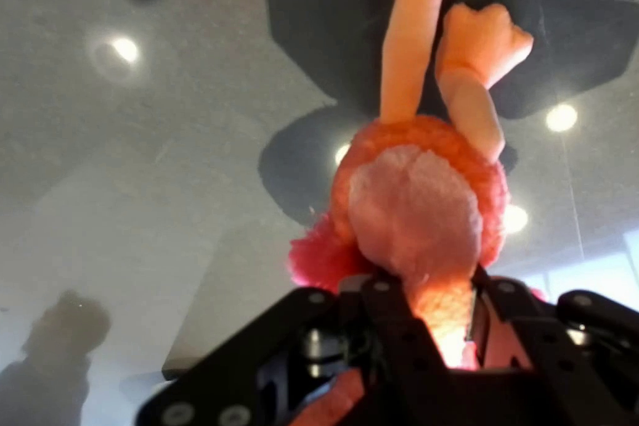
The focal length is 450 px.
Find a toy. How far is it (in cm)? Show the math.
Pixel: (410, 222)
Edges: (346, 154), (507, 193)
Size in the image = sqrt((507 - 346)^2 + (193 - 154)^2) = 166 px
True size ≈ 5.7 cm
Depth = focal length * true size / size in the image = 450 * 5.7 / 166 = 15.5 cm
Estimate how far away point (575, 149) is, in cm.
21.2
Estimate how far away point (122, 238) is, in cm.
32.4
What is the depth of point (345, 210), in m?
0.159
